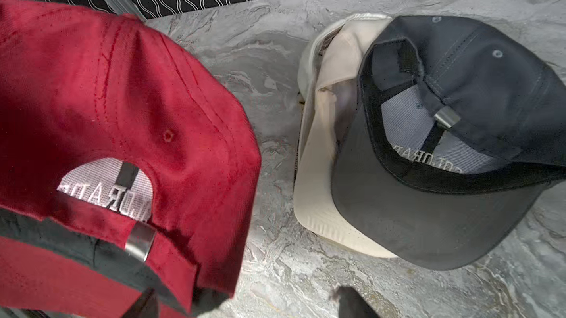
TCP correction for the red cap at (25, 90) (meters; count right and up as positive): [-0.131, 0.049]
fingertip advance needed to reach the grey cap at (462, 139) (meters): 0.201
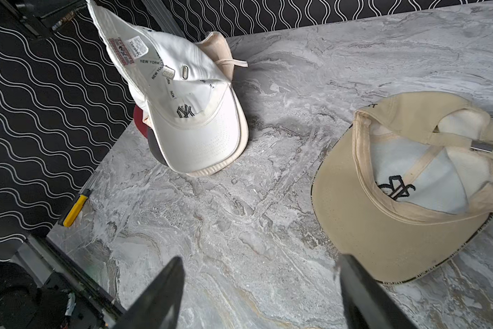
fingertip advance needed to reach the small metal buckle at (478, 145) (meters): 0.202
